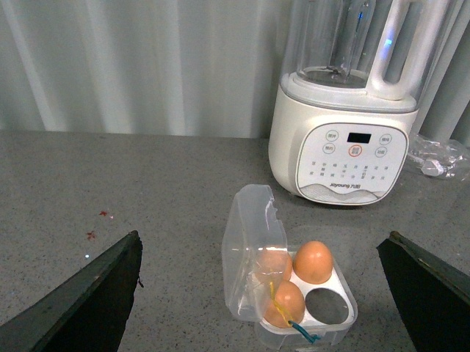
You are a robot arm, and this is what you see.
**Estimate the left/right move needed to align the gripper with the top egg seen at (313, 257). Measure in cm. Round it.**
Roughly 8 centimeters right.

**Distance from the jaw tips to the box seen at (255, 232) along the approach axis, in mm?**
Looks like 96 millimeters.

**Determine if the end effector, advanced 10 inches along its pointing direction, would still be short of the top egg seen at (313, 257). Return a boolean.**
False

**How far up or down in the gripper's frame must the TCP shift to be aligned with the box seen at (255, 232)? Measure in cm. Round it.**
You'd move 8 centimeters down.

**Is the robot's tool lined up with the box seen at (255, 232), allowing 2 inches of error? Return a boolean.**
False

